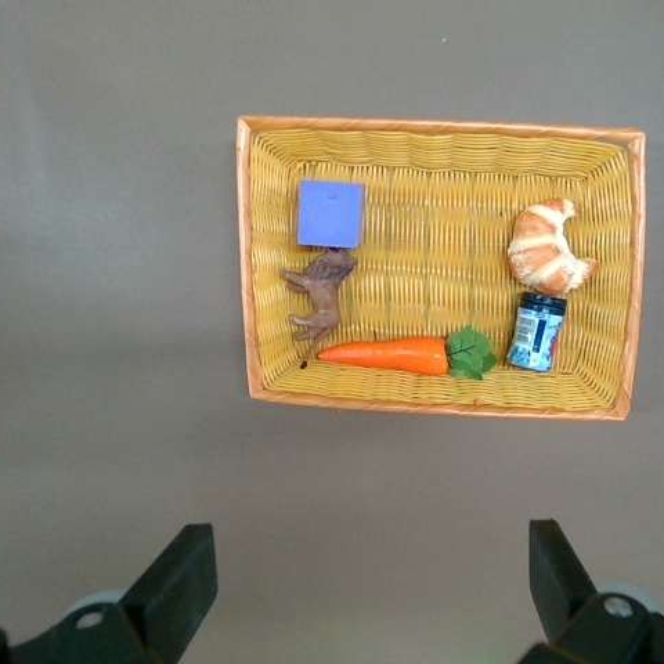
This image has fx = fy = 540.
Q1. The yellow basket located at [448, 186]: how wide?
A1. That'd be about 15.6 in.

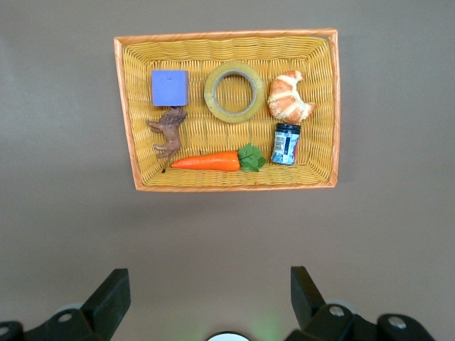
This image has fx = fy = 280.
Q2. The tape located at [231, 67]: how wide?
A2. That'd be about 4.5 in.

